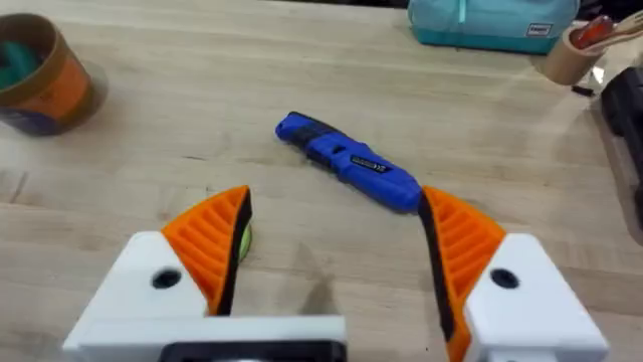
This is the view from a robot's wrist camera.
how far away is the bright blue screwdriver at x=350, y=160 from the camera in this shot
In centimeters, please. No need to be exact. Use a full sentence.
Judging by eye, the bright blue screwdriver at x=350, y=160 is 44 centimeters from the camera.

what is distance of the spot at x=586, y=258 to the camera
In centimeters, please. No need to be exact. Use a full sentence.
The spot at x=586, y=258 has a depth from the camera of 47 centimeters.

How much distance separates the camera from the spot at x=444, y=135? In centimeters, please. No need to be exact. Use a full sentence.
The camera sees the spot at x=444, y=135 at a depth of 51 centimeters.

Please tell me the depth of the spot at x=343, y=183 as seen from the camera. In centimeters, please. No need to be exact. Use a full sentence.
Looking through the camera, the spot at x=343, y=183 is about 50 centimeters away.

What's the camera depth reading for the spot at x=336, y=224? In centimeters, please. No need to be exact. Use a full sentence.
Seen from the camera, the spot at x=336, y=224 lies at a depth of 49 centimeters.

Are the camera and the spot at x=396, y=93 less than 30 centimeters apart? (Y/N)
N

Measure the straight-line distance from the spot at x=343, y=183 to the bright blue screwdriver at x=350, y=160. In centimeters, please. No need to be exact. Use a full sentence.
distance from the spot at x=343, y=183 to the bright blue screwdriver at x=350, y=160 is roughly 6 centimeters

